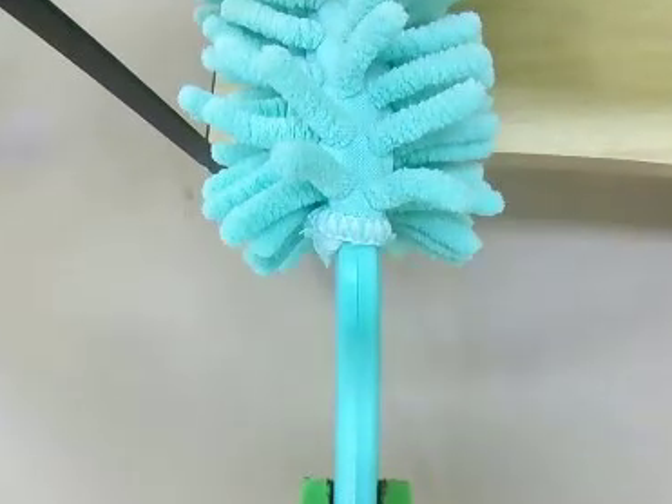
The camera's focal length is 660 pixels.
<question>How far into the scene is the spot at pixel (x=270, y=474), counting from the camera?
a: 31.3 inches
b: 21.4 inches
c: 14.6 inches</question>
<answer>c: 14.6 inches</answer>
<question>Compared with the spot at pixel (x=13, y=194), is the spot at pixel (x=397, y=332) closer to the camera?
a: No
b: Yes</question>
<answer>b: Yes</answer>
<question>What's the distance to the spot at pixel (x=127, y=278) from the camera position?
a: 23.2 inches
b: 16.2 inches</question>
<answer>b: 16.2 inches</answer>
<question>Depth to the spot at pixel (x=395, y=374), please.
a: 46.9 inches
b: 21.5 inches
c: 14.5 inches
d: 31.7 inches</question>
<answer>c: 14.5 inches</answer>
